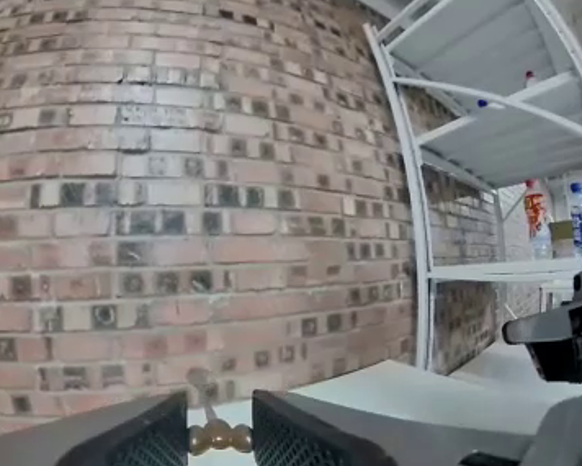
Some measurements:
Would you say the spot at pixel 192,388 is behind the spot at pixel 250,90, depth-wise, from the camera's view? No
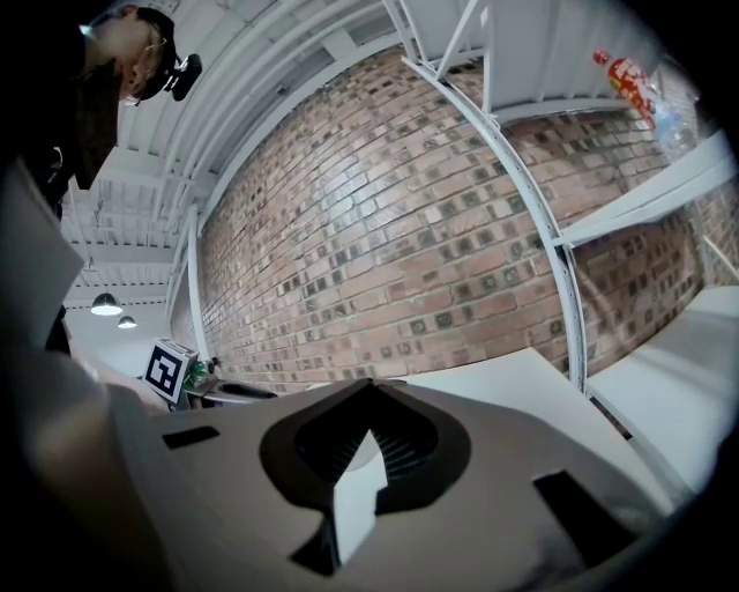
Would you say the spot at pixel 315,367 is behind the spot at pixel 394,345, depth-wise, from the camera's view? Yes
